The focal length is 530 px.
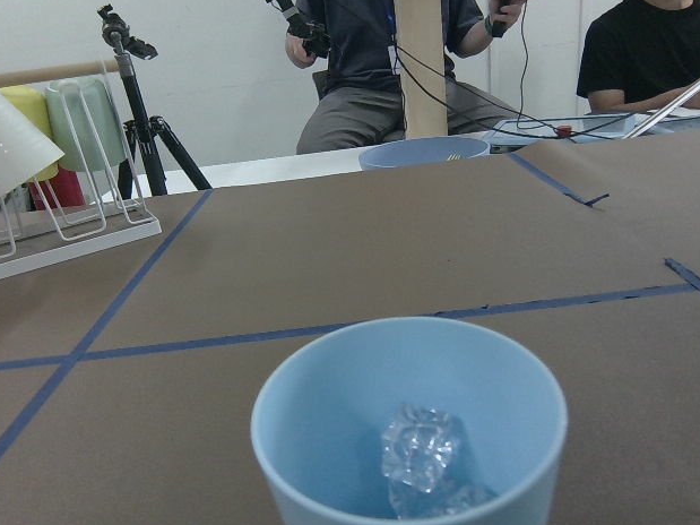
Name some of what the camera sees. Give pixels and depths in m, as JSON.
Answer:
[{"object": "cup", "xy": [326, 441], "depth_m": 0.157}]

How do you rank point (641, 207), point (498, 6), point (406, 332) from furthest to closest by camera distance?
point (498, 6) → point (641, 207) → point (406, 332)

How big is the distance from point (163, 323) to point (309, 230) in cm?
18.3

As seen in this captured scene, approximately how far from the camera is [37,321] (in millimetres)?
397

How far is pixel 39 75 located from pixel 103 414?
0.381 metres

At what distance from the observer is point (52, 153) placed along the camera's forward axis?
486mm

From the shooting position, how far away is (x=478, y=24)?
152.3 centimetres

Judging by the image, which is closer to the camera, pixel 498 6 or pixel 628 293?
pixel 628 293

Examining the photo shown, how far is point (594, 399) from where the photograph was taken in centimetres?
24.8

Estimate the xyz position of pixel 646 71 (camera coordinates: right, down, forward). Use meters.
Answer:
(0.860, -0.553, 1.523)

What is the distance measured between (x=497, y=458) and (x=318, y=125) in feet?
4.410

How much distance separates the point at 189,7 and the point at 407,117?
4.860ft

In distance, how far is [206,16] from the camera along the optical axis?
88.78 inches

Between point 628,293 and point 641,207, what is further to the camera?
point 641,207

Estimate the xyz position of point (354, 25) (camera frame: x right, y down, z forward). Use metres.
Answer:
(0.013, -0.702, 1.557)

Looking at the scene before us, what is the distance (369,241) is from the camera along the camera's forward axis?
0.465m

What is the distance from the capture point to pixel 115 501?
0.226m

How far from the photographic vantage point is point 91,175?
56.1 cm
